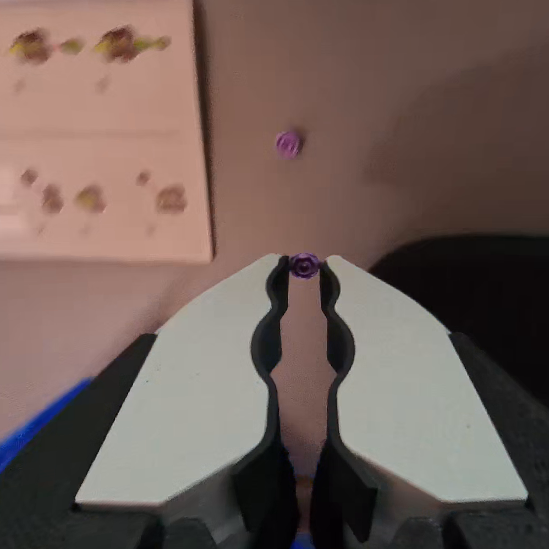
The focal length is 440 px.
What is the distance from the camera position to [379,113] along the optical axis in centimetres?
17.2

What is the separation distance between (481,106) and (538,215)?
0.049m

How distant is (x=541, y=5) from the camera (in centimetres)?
15.3

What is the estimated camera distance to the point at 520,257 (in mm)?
164

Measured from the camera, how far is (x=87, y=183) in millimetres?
200

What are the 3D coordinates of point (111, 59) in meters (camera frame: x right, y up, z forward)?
(-0.063, 0.084, 0.183)

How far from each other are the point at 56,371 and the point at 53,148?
11.0cm

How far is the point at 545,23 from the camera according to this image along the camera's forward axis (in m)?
0.154

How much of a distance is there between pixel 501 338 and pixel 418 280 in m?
0.041

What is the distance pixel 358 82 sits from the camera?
17.1 cm

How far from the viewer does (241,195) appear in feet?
0.627

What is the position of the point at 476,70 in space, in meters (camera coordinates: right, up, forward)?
(0.075, 0.075, 0.162)

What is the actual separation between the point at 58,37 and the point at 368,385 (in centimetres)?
18.4

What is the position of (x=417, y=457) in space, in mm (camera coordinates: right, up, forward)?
(22, -29, 66)

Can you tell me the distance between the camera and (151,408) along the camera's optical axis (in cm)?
7.9

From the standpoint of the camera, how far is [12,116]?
198 mm
